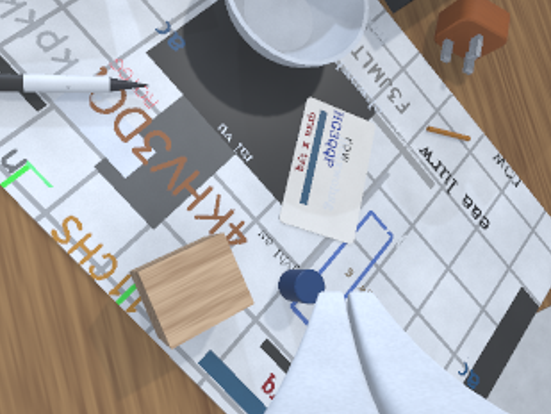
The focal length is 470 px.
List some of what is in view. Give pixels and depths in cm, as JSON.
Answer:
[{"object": "pen", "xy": [38, 82], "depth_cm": 23.5}, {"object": "cylinder", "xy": [300, 286], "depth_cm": 26.2}, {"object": "card", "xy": [328, 172], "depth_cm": 30.5}, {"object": "block", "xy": [191, 289], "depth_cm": 22.3}, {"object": "charger", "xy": [471, 29], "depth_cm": 33.2}]

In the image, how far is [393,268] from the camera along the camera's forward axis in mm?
316

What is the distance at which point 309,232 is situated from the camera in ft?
0.969

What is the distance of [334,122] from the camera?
0.311m

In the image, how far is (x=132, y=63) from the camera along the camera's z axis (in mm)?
264

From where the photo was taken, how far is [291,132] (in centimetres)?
29.9

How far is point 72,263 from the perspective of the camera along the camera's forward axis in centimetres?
24.3

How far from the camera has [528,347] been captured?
133.7 cm

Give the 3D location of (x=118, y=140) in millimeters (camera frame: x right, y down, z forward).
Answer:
(-87, -37, 257)

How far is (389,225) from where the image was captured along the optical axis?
0.319 meters
